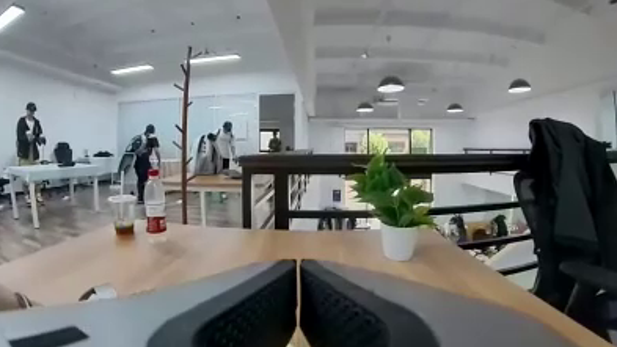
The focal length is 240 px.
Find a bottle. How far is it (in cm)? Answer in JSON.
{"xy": [154, 190], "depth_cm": 64.0}
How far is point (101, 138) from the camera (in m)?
5.617
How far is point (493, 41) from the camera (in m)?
4.310
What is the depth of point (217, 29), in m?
4.860
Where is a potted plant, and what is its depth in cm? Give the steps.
Position in the image: (383, 187)
Edge pixels: (375, 156), (415, 240)
Apparent span = √((415 - 375)² + (240 - 156)²) = 93 px
True span ≈ 24.1 cm
Distance = focal length × true span / apparent span = 240 × 24.1 / 93 = 62.2 cm
